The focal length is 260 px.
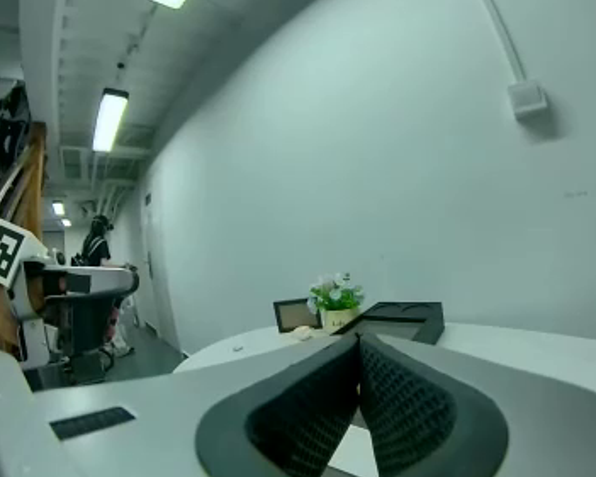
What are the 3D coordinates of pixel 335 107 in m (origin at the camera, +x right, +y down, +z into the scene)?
(0.129, -0.508, 0.912)

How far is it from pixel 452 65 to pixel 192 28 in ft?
5.982

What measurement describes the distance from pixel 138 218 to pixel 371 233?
398.9cm

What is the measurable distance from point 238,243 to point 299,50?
1074mm

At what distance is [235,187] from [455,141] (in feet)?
3.971

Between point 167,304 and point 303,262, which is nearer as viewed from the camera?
point 303,262

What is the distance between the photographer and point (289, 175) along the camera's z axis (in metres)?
1.136

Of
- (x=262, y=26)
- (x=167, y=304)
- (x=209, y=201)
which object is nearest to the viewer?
(x=262, y=26)

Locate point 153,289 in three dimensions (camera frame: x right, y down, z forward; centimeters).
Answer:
(-192.0, 68.4, 334.2)

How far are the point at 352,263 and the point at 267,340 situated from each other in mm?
395

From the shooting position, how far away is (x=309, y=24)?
98.1cm

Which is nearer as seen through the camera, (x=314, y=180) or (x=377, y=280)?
(x=377, y=280)

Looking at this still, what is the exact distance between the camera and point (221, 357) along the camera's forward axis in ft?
2.489

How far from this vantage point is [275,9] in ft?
3.831

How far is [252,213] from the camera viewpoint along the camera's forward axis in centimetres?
137.9

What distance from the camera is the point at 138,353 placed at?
9.197ft

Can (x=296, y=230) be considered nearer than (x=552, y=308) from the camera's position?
No

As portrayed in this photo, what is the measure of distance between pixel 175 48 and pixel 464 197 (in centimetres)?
223.7

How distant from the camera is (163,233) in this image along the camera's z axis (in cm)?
270.1

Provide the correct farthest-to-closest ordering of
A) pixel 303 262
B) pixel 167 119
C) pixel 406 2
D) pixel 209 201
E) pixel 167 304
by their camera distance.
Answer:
pixel 167 304
pixel 167 119
pixel 209 201
pixel 303 262
pixel 406 2

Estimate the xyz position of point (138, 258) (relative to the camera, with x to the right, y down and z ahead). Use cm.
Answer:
(-256.3, 35.6, 400.1)

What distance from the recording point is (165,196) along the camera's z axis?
2.578 metres

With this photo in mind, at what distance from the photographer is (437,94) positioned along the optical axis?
619mm
